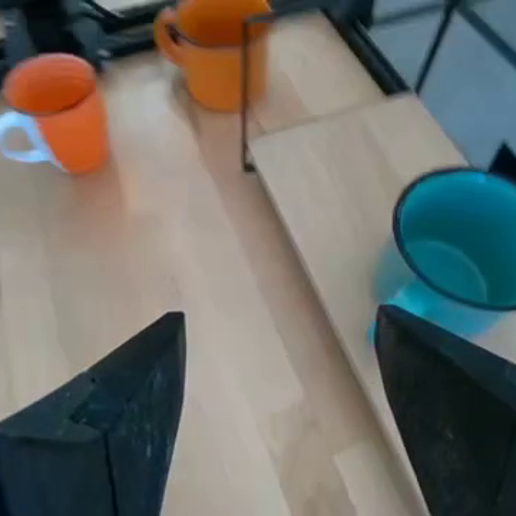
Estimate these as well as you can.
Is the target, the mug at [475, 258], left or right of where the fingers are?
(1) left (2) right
(2)
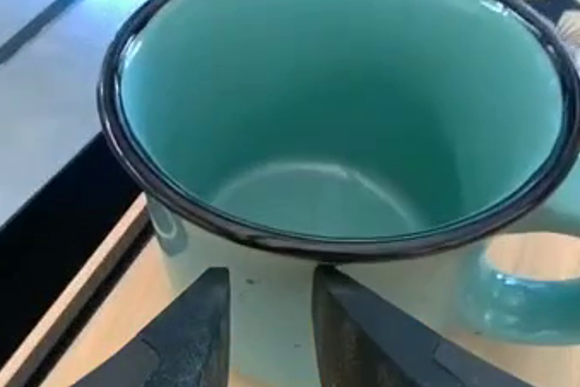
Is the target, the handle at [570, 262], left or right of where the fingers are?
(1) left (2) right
(2)
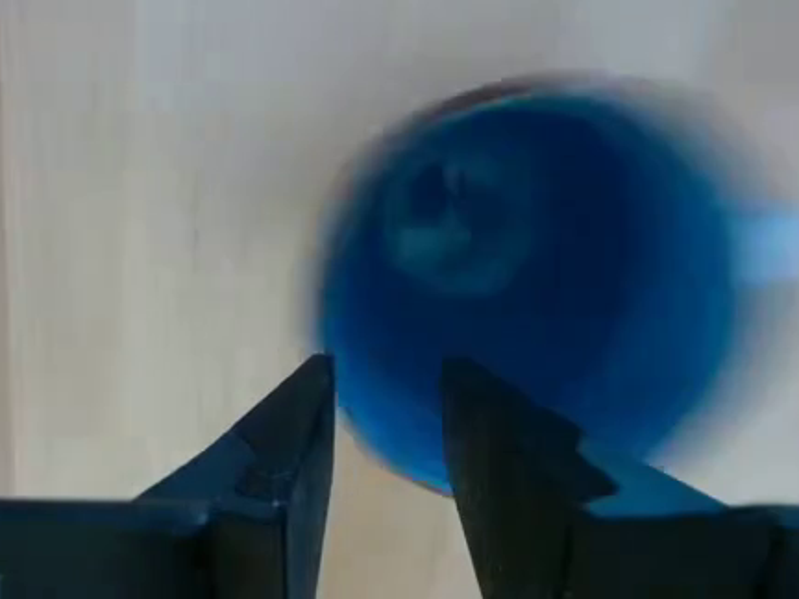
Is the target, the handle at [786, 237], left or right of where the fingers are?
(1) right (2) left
(1)
